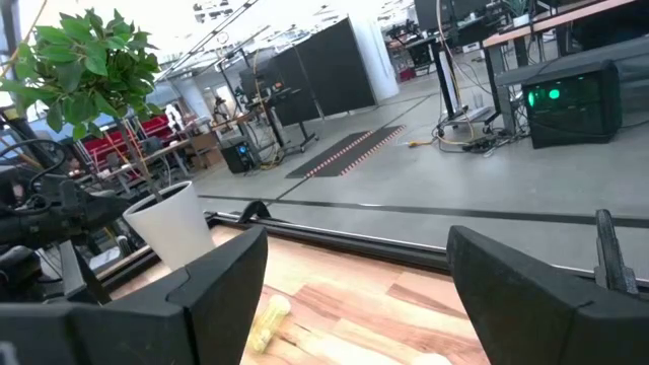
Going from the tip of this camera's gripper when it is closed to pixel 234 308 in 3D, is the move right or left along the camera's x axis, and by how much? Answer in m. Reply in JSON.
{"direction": "left", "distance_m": 0.033}

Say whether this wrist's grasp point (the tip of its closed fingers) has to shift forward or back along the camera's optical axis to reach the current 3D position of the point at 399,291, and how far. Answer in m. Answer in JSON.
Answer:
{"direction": "forward", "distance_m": 0.245}

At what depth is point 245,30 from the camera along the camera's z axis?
18.108ft

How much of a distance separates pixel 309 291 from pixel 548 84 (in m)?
2.58

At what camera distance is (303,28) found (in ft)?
18.35

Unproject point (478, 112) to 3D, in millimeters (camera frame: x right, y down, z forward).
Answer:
(1504, -712, 3262)

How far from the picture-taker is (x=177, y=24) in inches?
204.95

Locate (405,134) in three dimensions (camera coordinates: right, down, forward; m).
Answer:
(0.993, -0.626, 4.181)

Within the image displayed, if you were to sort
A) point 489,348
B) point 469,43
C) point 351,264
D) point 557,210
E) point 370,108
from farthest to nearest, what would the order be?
point 370,108 > point 469,43 > point 557,210 > point 351,264 > point 489,348

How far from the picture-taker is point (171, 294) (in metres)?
0.06

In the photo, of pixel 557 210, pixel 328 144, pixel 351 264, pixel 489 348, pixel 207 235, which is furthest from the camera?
pixel 328 144

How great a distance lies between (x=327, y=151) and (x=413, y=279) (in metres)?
4.46

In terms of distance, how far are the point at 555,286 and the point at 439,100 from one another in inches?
211.10

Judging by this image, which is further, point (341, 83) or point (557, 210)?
point (341, 83)

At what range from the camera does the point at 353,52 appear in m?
5.20

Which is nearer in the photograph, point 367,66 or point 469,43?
point 469,43

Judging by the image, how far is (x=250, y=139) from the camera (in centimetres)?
553.6

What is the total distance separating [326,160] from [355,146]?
0.46 metres

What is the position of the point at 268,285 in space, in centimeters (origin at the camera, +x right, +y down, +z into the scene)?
(-8.0, 14.0, 45.2)

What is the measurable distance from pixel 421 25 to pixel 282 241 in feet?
10.57

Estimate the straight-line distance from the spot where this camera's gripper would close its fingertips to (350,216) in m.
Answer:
2.52

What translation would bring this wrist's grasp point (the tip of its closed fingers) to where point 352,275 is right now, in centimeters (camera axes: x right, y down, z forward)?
(2.1, 9.5, 30.1)

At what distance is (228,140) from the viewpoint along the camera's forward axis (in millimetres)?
5483

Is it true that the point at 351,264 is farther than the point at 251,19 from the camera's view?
No

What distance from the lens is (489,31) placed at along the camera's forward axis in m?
2.82

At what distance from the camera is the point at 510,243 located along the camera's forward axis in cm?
164.3

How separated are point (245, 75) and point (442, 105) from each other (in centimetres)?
317.4
